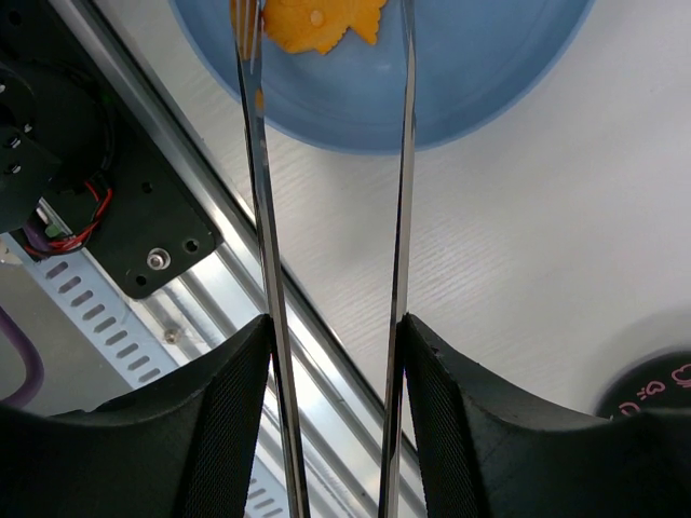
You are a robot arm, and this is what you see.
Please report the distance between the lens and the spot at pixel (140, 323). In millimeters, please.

268 mm

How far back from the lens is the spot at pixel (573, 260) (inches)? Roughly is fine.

10 in

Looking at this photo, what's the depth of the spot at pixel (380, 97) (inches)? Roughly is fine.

9 in

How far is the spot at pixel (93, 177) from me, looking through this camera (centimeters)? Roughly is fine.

22 cm

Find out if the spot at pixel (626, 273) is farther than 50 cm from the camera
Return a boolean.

false

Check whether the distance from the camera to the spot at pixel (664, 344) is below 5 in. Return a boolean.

false

